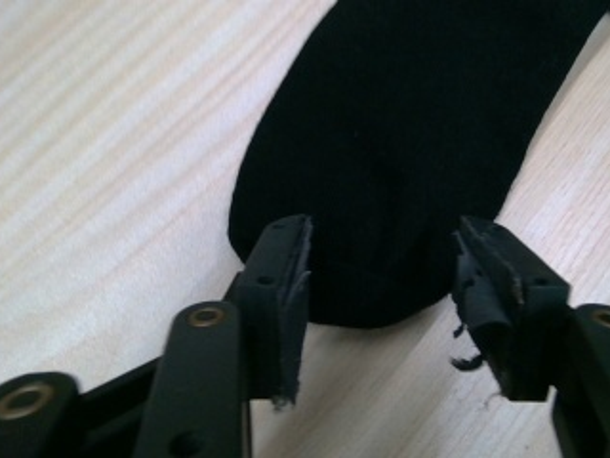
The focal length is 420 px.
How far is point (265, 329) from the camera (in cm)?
6.9
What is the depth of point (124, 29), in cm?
13.6
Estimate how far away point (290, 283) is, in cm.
7.6
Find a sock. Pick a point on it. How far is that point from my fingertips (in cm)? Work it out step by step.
Where the fingertips would meet: at (382, 256), depth ≈ 11.4 cm
Sock: at (424, 79), depth ≈ 12.4 cm
Ahead = object depth − fingertip depth = 12.4 − 11.4 = 1.0 cm
Right of the fingertips ≈ 1.3 cm
Down from the fingertips ≈ -5.2 cm
Distance = √(ahead² + right² + down²) = √(1.0² + 1.3² + (-5.2)²) = 5.5 cm
